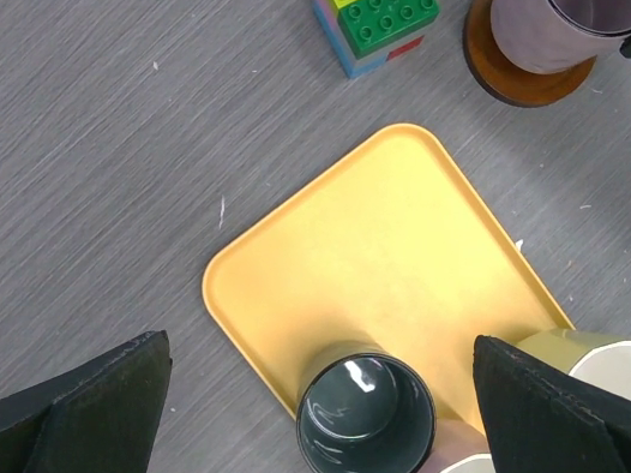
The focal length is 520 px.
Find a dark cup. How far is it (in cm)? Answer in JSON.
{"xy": [365, 409], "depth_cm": 40.7}
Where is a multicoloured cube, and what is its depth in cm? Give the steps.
Location: (376, 19)
Edge pixels: (325, 33), (425, 33)
Size in pixels = 425 - 325 = 100 px
Physical size: about 7.4 cm
Depth = focal length * physical size / size in pixels = 520 * 7.4 / 100 = 38.5 cm
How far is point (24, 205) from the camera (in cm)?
39.6
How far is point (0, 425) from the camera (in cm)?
7.9
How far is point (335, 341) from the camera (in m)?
0.41
